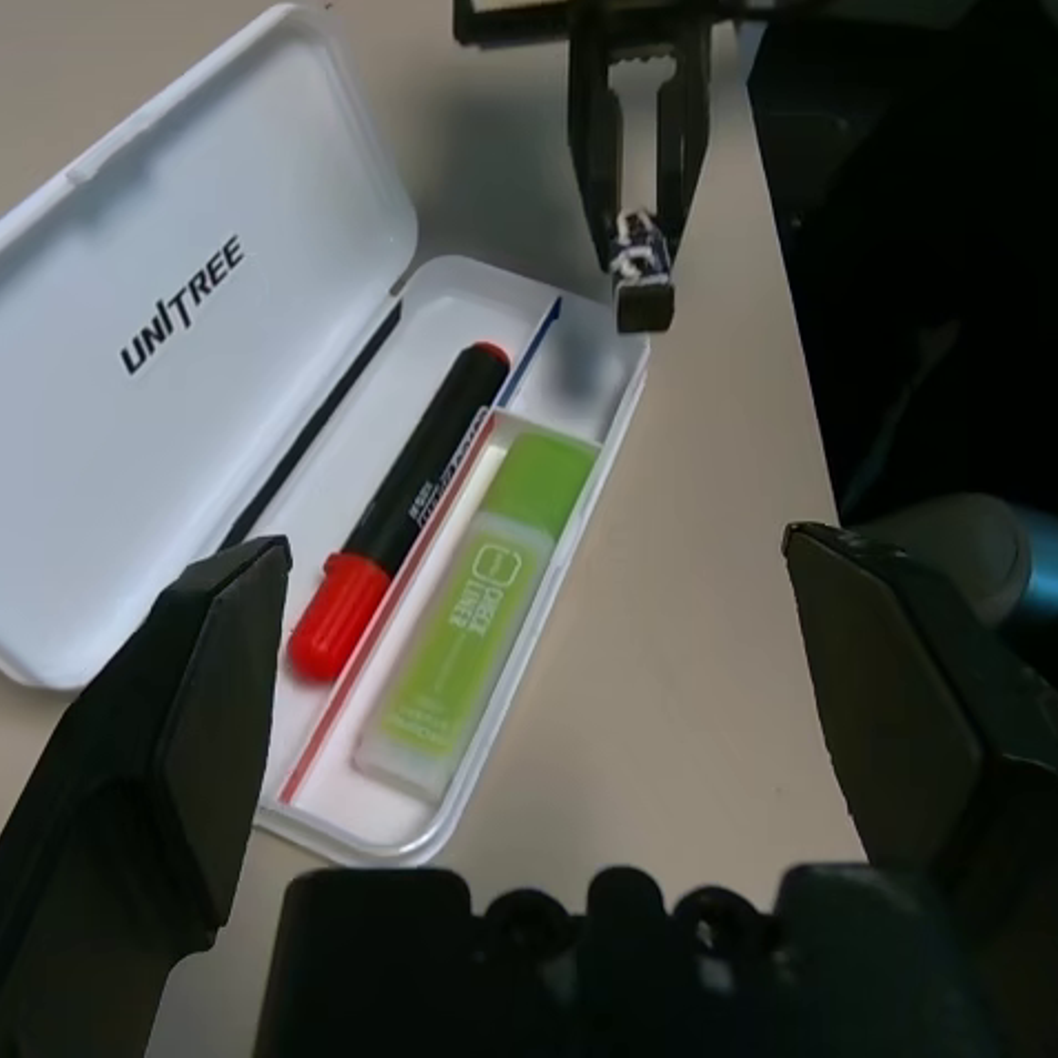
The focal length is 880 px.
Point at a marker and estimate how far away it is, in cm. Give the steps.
Location: (360, 571)
Opposite edges: (372, 494), (424, 524)
Size in the image = √((424 - 372)² + (524 - 494)²) = 60 px
Actual size ≈ 1.7 cm
Depth = focal length × actual size / size in the image = 880 × 1.7 / 60 = 24.9 cm
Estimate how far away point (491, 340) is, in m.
0.311
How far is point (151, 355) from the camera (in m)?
0.224
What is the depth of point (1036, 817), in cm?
7.3
